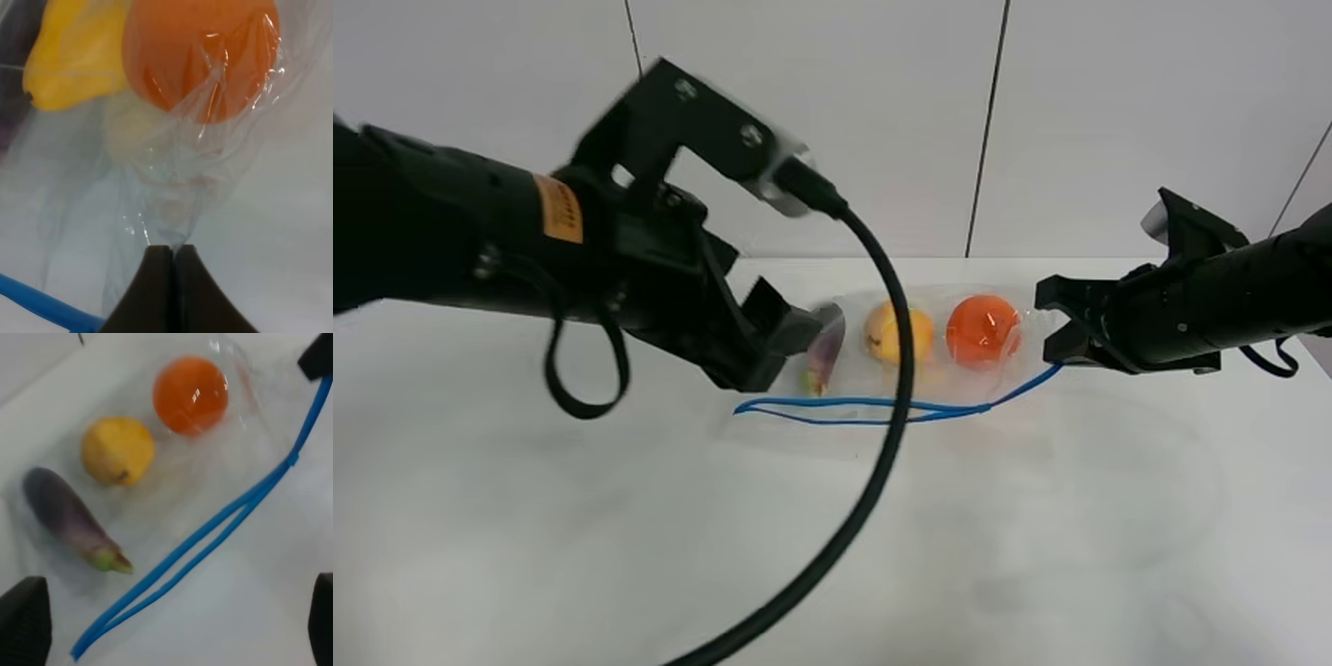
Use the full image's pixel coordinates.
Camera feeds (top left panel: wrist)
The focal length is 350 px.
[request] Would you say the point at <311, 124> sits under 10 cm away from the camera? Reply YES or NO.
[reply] NO
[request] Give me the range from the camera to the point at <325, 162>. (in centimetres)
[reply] 22.9 cm
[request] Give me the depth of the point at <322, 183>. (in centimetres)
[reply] 22.8 cm
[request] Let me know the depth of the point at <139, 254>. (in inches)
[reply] 10.2 in
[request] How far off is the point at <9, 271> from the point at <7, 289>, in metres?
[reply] 0.015 m
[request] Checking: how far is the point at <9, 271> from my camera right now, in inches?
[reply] 11.9 in
